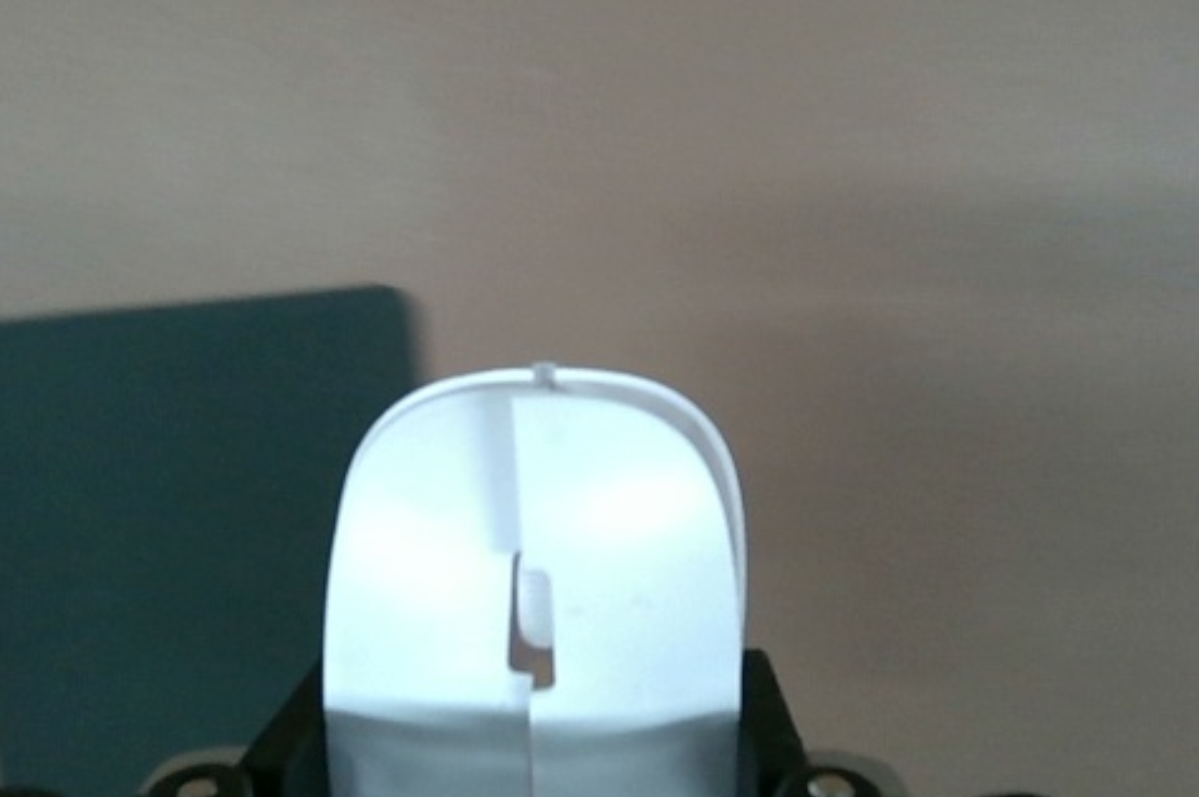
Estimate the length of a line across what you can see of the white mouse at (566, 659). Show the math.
Physical size ≈ 5.4 cm
Edges: (324, 659), (738, 659)
Size in pixels = 738 - 324 = 414 px
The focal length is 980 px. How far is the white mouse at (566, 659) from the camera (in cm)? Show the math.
Depth = focal length * physical size / size in pixels = 980 * 5.4 / 414 = 12.8 cm
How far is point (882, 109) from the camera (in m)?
0.284
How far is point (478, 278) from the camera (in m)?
0.293
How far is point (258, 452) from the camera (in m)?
0.301
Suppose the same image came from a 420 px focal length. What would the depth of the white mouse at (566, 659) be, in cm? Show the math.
Depth = focal length * physical size / size in pixels = 420 * 5.4 / 414 = 5.5 cm
